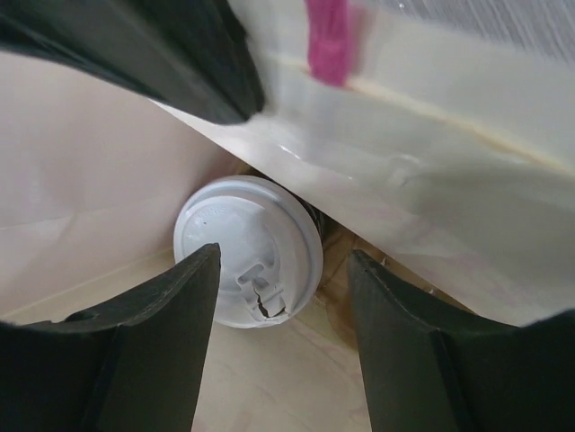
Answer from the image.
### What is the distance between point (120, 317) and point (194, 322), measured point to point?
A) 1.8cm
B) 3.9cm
B

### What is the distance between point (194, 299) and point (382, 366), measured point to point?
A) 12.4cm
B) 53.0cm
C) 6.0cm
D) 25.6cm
C

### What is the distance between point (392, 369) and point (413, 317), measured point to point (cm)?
1.9cm

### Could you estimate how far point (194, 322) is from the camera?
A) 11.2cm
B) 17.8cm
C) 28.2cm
A

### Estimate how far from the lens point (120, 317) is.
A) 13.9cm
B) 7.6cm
B

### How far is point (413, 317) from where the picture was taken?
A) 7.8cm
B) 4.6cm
A

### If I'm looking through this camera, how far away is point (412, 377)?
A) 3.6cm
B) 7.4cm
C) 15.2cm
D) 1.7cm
B

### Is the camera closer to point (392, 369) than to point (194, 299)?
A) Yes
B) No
A

